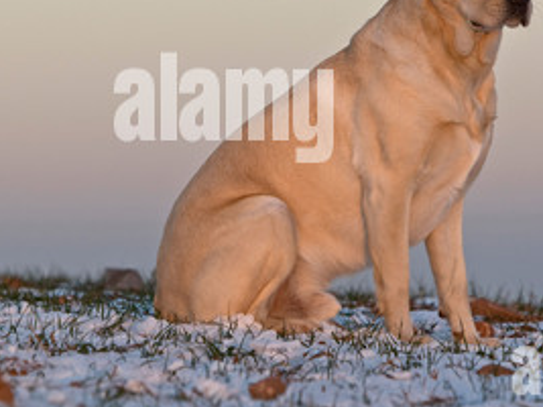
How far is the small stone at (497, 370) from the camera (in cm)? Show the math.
Edge pixels: (477, 370), (513, 370)
Physical span ≈ 17.3 cm
Span in the image = 513 − 477 = 36 px
Focal length ≈ 1120 px
Distance = focal length × physical span ÷ span in the image = 1120 × 17.3 ÷ 36 = 538.2 cm
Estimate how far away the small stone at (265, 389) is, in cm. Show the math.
Edge pixels: (250, 396), (287, 381)
Physical span ≈ 16.7 cm
Span in the image = √((287 − 250)² + (396 − 381)²) = 40 px
Distance = focal length × physical span ÷ span in the image = 1120 × 16.7 ÷ 40 = 467.6 cm
